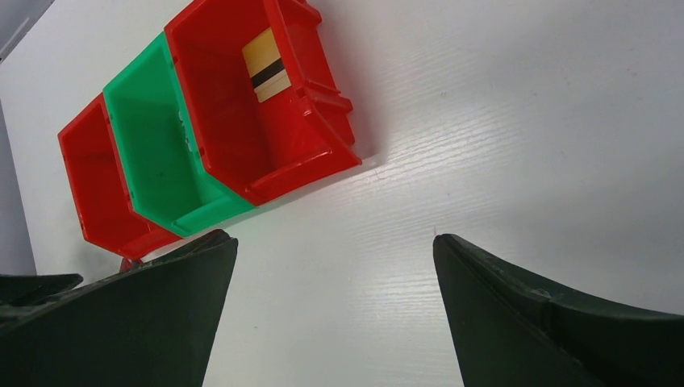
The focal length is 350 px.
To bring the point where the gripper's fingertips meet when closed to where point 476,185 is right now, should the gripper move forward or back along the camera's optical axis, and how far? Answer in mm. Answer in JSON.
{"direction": "forward", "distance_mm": 119}

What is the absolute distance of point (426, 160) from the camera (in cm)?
28.6

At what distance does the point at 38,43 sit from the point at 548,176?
80.7 cm

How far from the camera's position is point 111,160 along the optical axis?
458 mm

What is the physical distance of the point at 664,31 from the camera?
20.9 cm

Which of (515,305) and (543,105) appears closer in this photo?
(515,305)

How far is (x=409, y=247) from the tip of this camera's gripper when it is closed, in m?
0.165

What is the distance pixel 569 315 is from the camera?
6.2cm

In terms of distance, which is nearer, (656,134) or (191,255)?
(191,255)

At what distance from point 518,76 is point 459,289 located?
19.6 cm

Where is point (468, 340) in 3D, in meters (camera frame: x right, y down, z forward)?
(0.041, 0.047, 0.109)

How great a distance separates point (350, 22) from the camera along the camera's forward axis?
12.15 inches

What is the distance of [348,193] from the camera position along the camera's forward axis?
324mm

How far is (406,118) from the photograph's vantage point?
0.954ft

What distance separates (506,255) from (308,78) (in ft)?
0.658

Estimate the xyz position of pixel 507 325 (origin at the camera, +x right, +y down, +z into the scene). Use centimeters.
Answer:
(4.1, 3.3, 8.4)

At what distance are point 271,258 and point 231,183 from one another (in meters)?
0.105

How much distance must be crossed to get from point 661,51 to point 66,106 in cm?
75.0

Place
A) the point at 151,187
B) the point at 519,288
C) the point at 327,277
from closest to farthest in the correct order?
1. the point at 519,288
2. the point at 327,277
3. the point at 151,187

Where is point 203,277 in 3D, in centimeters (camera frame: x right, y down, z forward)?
(-4.4, 2.8, 11.4)

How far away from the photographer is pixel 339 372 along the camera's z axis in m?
0.345

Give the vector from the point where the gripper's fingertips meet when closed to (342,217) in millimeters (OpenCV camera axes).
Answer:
(5, 6, 180)

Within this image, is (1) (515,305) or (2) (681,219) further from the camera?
(2) (681,219)

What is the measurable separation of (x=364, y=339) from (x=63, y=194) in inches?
23.38

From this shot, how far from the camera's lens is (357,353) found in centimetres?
33.3

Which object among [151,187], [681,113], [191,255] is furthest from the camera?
[151,187]

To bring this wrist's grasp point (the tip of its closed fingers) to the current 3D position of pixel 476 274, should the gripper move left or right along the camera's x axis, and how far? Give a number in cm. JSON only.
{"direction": "right", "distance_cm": 4.3}
